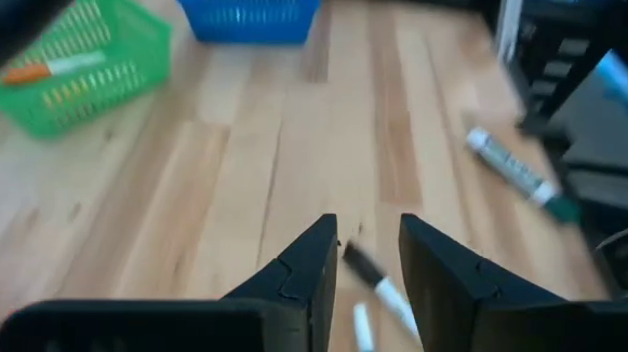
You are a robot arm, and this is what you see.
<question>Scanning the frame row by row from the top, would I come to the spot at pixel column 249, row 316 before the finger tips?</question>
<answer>no</answer>
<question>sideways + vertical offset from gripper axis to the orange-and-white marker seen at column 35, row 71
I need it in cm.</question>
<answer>left 29.3 centimeters and up 3.2 centimeters</answer>
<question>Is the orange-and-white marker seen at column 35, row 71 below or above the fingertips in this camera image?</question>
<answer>above</answer>
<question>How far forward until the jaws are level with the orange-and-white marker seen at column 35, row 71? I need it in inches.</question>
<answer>9.3 inches</answer>
